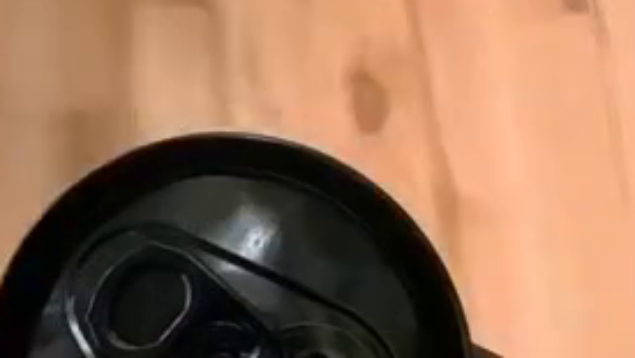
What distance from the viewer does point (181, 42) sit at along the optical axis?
36.9 centimetres

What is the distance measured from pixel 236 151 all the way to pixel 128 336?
0.082ft

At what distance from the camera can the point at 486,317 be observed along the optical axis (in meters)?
0.357

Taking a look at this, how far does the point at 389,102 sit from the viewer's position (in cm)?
37.7

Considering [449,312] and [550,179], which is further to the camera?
[550,179]

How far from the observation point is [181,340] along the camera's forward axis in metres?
0.081

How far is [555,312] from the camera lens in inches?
14.30

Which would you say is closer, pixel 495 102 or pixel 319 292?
pixel 319 292

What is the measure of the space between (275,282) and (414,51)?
314mm

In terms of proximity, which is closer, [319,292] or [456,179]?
[319,292]

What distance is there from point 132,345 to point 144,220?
14 mm

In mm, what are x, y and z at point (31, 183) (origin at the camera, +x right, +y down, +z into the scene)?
(-136, 2, 339)

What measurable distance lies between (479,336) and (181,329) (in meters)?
0.291

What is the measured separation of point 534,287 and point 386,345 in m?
0.295

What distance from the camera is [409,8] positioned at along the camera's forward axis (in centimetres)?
39.2

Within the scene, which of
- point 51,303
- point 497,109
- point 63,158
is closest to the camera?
point 51,303

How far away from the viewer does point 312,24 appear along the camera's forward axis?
38.2 centimetres

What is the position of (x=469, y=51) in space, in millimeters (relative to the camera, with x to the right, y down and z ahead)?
(70, -60, 391)

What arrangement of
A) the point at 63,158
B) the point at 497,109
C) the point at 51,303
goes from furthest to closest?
the point at 497,109 → the point at 63,158 → the point at 51,303

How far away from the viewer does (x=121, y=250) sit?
0.083 meters

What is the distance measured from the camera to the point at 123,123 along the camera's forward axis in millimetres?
354

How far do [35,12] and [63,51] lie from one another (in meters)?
0.026

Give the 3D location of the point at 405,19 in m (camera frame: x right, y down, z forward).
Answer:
(0.040, -0.077, 0.390)
